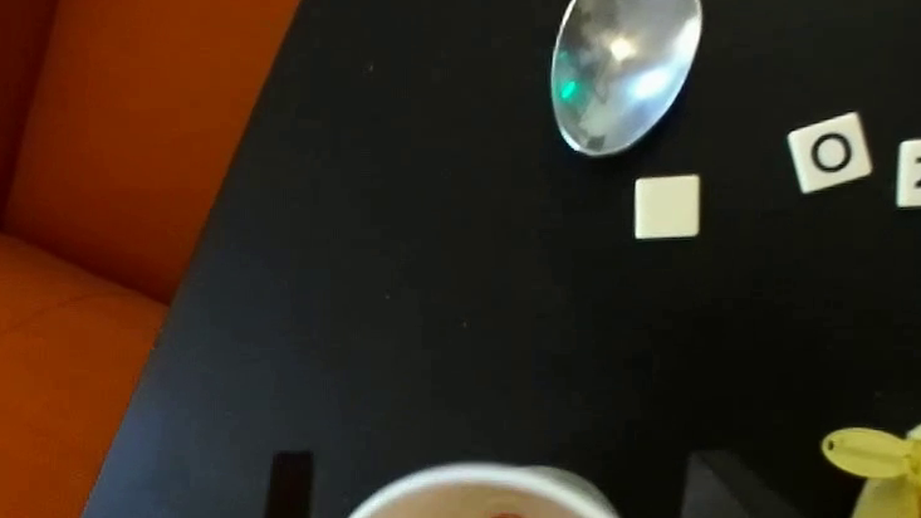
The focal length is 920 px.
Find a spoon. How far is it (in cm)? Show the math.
Position in the image: (635, 16)
Edge pixels: (564, 18), (691, 63)
Span in the image = sqrt((691 - 564)^2 + (63 - 18)^2) = 135 px
Actual span: about 4.1 cm
Depth = focal length * actual span / span in the image = 920 * 4.1 / 135 = 27.9 cm
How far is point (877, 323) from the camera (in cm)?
27.8
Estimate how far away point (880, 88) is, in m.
0.270
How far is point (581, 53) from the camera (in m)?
0.285
